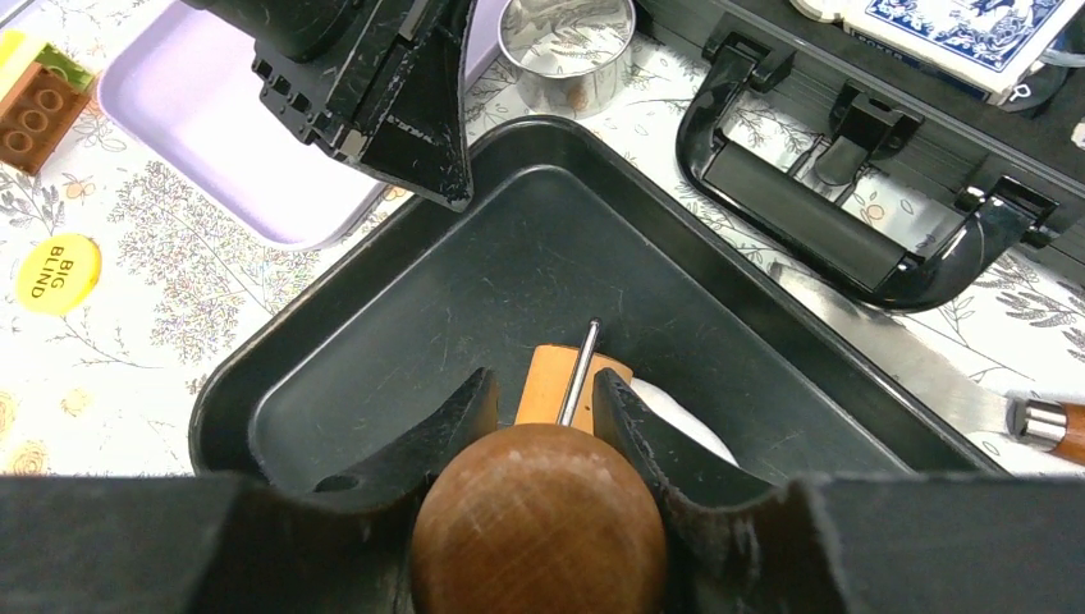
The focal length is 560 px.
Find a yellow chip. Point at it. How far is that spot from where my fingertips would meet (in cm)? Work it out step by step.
Where the fingertips would meet: at (544, 381), depth ≈ 14.9 cm
Yellow chip: at (62, 265), depth ≈ 32.0 cm
Forward = object depth - fingertip depth = 32.0 - 14.9 = 17.1 cm
Right of the fingertips ≈ -28.3 cm
Down from the fingertips ≈ -4.6 cm
Straight-line distance = √(forward² + right² + down²) = √(17.1² + (-28.3)² + (-4.6)²) = 33.4 cm
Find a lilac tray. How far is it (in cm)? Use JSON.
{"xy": [178, 86], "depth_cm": 35.3}
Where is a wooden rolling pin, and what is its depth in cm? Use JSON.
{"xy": [540, 540], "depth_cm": 6.5}
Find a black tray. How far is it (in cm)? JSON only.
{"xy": [476, 284], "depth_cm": 27.7}
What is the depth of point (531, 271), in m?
0.274
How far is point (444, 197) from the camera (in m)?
0.263
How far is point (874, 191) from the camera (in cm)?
26.0
